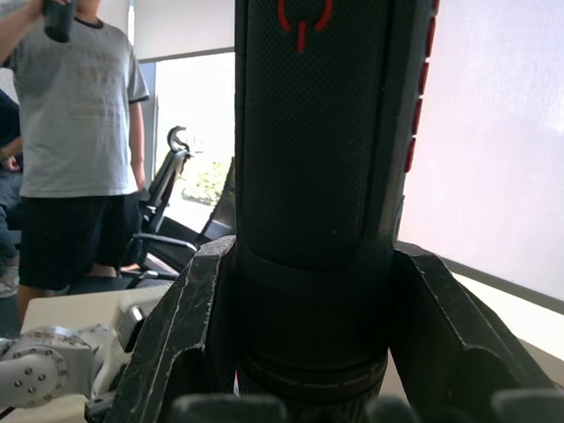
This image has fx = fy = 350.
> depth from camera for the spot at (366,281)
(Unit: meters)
0.069 m, roughly.
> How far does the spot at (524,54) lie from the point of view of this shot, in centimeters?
74.3 cm from the camera.
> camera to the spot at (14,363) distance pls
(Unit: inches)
Close to 11.7 in.
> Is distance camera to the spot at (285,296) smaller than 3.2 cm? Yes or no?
No.
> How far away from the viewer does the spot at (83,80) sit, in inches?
Estimated at 44.9 in.
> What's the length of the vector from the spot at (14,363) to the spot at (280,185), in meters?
approx 0.350 m
